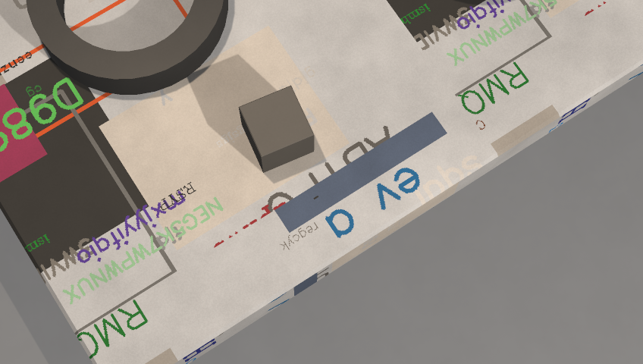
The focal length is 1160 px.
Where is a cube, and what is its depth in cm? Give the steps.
Pixel: (277, 129)
Edges: (263, 96), (290, 160)
Size in the image = √((290 − 263)² + (160 − 96)²) = 69 px
Real size ≈ 3.8 cm
Distance from the camera = focal length × real size / size in the image = 1160 × 3.8 / 69 = 63.9 cm
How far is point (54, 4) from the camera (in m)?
0.622
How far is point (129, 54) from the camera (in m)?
0.614
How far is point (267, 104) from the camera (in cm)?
60.1
